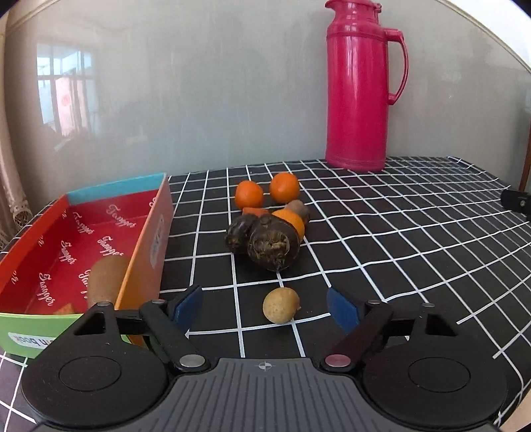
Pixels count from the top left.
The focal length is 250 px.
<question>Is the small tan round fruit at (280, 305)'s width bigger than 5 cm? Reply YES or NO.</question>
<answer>NO</answer>
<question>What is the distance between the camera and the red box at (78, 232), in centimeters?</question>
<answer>It's 28.7 cm away.</answer>
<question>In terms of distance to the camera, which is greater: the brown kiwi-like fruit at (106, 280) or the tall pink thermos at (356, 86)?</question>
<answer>The tall pink thermos sits farther back.</answer>
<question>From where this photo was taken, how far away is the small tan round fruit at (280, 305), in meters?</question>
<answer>0.162 m, roughly.</answer>
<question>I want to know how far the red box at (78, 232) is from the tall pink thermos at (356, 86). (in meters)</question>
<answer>It's about 0.534 m.</answer>
